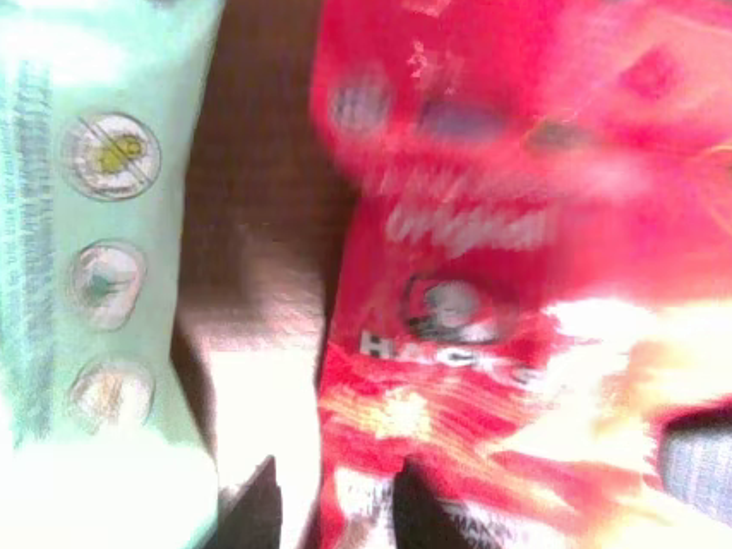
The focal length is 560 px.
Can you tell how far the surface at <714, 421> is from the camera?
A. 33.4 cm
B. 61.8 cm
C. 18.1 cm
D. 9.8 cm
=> D
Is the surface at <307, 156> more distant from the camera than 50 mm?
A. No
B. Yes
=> B
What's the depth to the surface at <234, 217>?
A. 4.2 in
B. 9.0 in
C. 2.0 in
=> A
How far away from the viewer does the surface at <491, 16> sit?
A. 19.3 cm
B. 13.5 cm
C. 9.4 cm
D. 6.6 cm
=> C
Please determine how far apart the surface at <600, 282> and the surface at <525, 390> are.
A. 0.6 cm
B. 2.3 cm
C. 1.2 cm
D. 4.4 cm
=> B
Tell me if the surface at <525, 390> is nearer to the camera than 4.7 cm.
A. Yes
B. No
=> B
